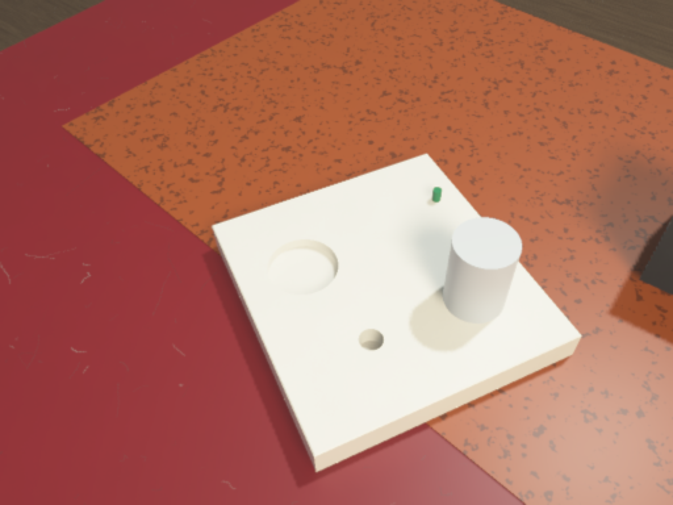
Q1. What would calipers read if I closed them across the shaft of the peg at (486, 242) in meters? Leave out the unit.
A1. 0.025

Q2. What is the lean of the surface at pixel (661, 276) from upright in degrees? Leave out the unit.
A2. 0

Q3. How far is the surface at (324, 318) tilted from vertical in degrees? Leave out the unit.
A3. 90

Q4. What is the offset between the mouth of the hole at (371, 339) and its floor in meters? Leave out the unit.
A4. 0.009

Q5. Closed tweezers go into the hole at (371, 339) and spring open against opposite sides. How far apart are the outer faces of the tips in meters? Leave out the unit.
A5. 0.010

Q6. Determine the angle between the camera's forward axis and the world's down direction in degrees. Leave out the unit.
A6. 40

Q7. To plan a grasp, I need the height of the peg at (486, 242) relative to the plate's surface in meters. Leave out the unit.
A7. 0.034

